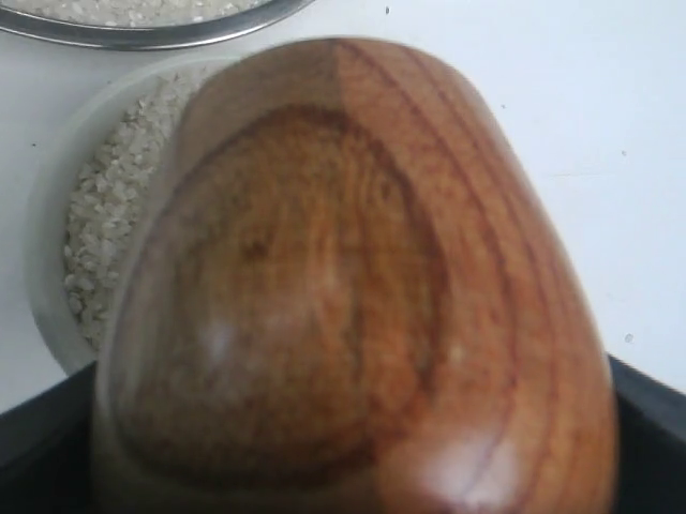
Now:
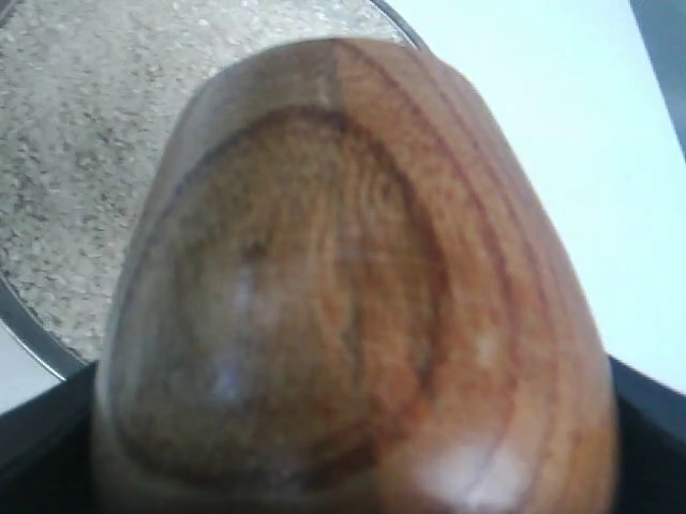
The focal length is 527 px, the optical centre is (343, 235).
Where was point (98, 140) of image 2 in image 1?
out of view
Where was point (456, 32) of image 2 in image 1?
out of view
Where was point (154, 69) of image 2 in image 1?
out of view
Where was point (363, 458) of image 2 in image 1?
moved
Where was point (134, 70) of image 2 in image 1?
out of view
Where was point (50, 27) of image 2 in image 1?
out of view
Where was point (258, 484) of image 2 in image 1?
moved
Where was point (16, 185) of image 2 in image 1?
out of view
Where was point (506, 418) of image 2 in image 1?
moved
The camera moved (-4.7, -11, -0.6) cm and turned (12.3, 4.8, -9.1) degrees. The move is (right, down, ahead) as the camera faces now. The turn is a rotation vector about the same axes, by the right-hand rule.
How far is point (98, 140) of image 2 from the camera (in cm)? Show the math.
Same point in image 1: out of view, so can't triangulate
Estimated depth ≈ 20.0 cm
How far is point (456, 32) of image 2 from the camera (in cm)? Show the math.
Same point in image 1: out of view, so can't triangulate
Estimated depth ≈ 33.4 cm
